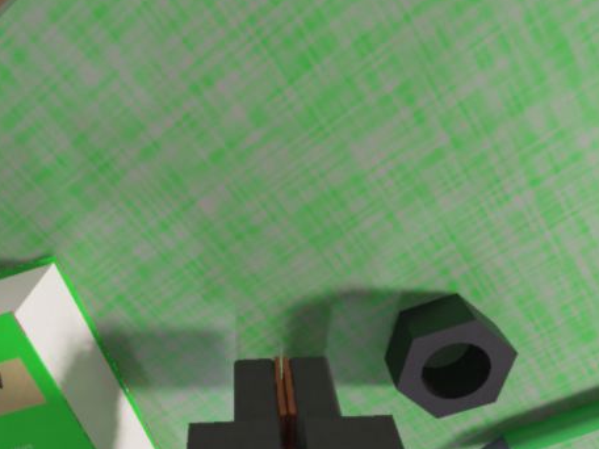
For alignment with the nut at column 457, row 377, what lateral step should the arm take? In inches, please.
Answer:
2.3in to the right.
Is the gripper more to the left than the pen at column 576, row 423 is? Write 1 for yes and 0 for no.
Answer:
1
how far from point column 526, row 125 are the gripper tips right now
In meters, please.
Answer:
The gap is 0.102m.
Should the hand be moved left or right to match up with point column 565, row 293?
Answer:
Right.
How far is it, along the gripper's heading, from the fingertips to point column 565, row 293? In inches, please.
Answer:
0.5in forward.
